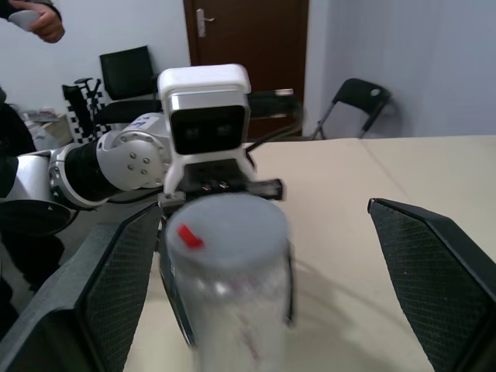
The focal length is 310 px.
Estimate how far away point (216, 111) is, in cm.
16.0
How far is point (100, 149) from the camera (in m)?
0.269
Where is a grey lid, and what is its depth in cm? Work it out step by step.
Pixel: (242, 229)
Endpoints: (165, 232), (288, 232)
Size in the image = 288 - 165 = 123 px
Actual size ~ 4.9 cm
Depth = focal length * actual size / size in the image = 310 * 4.9 / 123 = 12.3 cm
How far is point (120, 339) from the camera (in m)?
0.068
